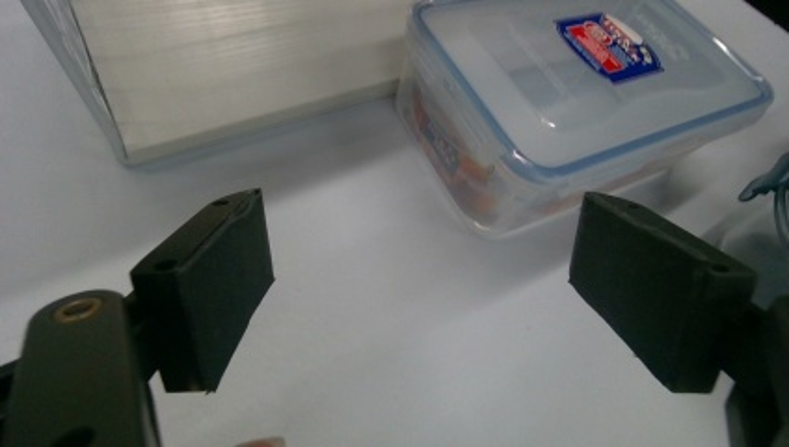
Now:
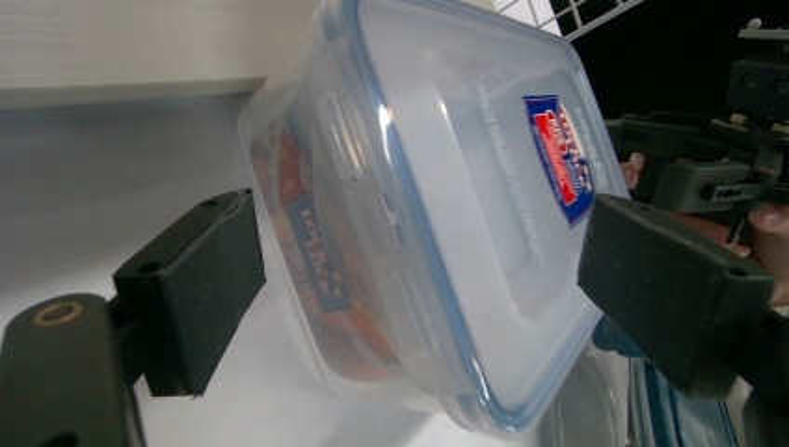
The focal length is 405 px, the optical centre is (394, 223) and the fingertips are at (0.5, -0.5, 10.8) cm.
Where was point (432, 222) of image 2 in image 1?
[476, 89]
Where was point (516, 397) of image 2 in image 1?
[552, 163]
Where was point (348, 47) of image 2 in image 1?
[417, 29]
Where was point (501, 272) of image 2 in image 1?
[533, 108]
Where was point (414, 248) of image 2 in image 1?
[468, 103]
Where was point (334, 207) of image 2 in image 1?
[437, 112]
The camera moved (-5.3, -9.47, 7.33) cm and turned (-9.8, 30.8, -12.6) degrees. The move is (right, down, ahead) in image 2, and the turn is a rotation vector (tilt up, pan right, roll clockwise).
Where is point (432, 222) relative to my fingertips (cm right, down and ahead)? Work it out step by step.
Match in image 1: (476, 89)
Lens distortion: small
Without the rotation = (476, 89) rotated by (9.8, -30.8, 12.6) degrees = (290, 1)
Shift in y = 1 - 222 = -221 px
Pixels from centre = 1 - 223 = -222 px
Depth = (focal length * move down - pixels from centre * move ahead) / shift = (405 * (-9.47) - (-222) * 7.33) / (-221) = (-3835.35 - (-1627.26)) / (-221) = -2208.09 / (-221) = 10.0 cm
Right of the camera = (x - centre x) * depth / focal length = (432 - 394) * 10.0 / 405 = 0.9 cm
Down from the camera = (y - centre y) * depth / focal length = (222 - 223) * 10.0 / 405 = 0.0 cm
From the fingertips = (right, down, depth) - fingertips = (0.9, 0.0, 10.0) - (0.5, -0.5, 10.8) = (0.4, 0.5, -0.8) cm
Is that point where the fingertips would close? yes
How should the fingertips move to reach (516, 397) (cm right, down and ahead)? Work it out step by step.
Match in image 1: (552, 163)
Lens distortion: small
Without the rotation = (552, 163) rotated by (9.8, -30.8, 12.6) degrees = (346, 107)
Shift in y = 107 - 397 = -290 px
Pixels from centre = 107 - 223 = -116 px
Depth = (focal length * move down - pixels from centre * move ahead) / shift = (405 * (-9.47) - (-116) * 7.33) / (-290) = (-3835.35 - (-850.28)) / (-290) = -2985.07 / (-290) = 10.3 cm
Right of the camera = (x - centre x) * depth / focal length = (516 - 394) * 10.3 / 405 = 3.1 cm
Down from the camera = (y - centre y) * depth / focal length = (397 - 223) * 10.3 / 405 = 4.4 cm
From the fingertips = (right, down, depth) - fingertips = (3.1, 4.4, 10.3) - (0.5, -0.5, 10.8) = (2.6, 4.9, -0.5) cm
Is that point where the fingertips would close? no
